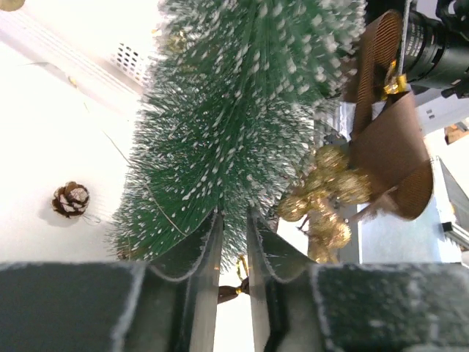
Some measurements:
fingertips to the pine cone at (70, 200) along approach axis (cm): 10.0
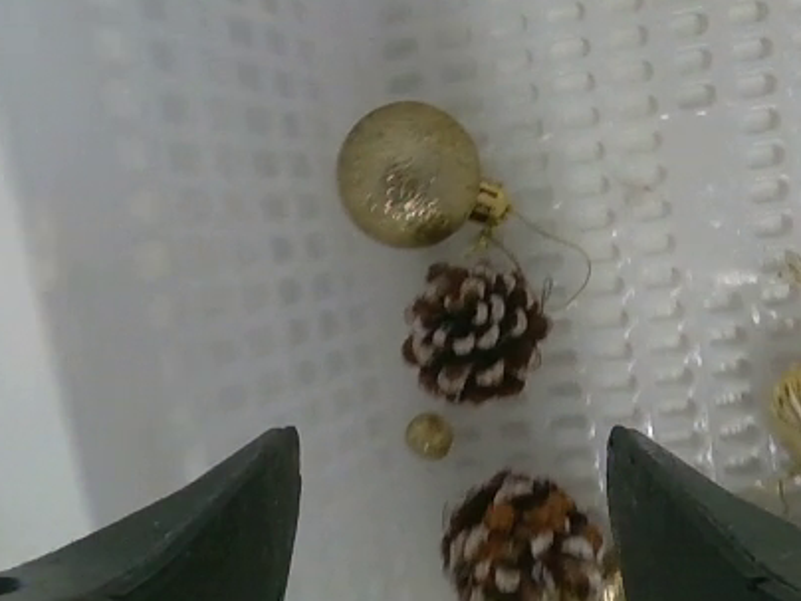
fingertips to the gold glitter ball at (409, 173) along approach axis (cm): 7.7
